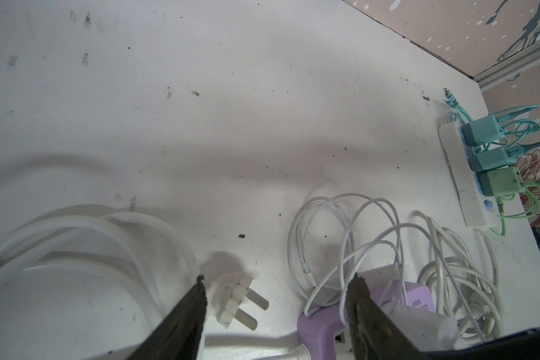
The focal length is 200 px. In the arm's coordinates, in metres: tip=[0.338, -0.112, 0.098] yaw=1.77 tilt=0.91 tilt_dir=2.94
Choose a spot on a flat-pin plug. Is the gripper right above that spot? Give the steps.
Flat-pin plug: at (234, 296)
Where the gripper would land: (226, 276)
Offset right in the picture ≈ 0.006 m
Offset up in the picture ≈ -0.014 m
Picture right, in the arm's axes = (cos(yaw), sin(yaw)) = (cos(1.77), sin(1.77)) = (-0.198, 0.980)
Picture up, in the arm's axes = (-sin(yaw), cos(yaw)) = (-0.980, -0.198)
Move = offset right × picture right + offset up × picture up = 0.006 × (-0.198, 0.980) + (-0.014) × (-0.980, -0.198) = (0.013, 0.009) m
New position = tip + move = (0.338, -0.112) + (0.013, 0.009) = (0.351, -0.103) m
Distance to move = √(0.013² + 0.009²) = 0.016 m
Lined up (within 0.02 m)? 0.016 < 0.02, so yes
